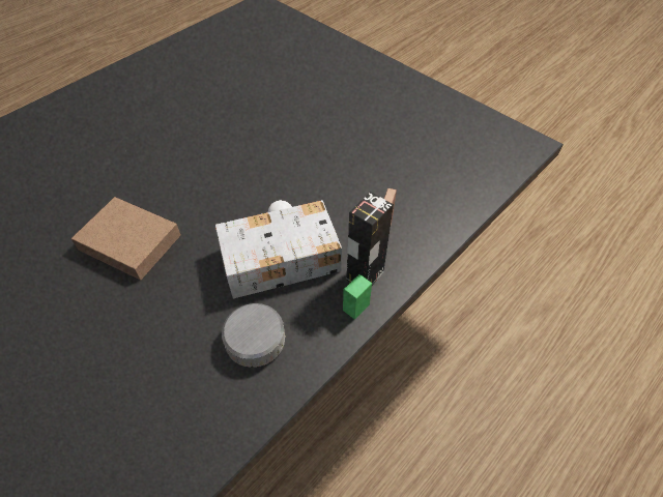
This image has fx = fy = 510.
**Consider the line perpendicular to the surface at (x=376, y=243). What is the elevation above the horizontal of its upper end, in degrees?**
0

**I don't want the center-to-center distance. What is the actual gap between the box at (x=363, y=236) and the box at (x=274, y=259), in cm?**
1.6

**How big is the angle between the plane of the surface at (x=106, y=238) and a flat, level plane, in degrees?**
0

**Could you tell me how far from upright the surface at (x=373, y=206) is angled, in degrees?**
90

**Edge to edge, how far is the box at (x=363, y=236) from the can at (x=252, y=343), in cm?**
12.4

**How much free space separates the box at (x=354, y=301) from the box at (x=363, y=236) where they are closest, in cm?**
1.2

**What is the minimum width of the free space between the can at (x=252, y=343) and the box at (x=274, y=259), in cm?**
3.5

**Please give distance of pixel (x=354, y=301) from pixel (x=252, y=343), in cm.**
15.0

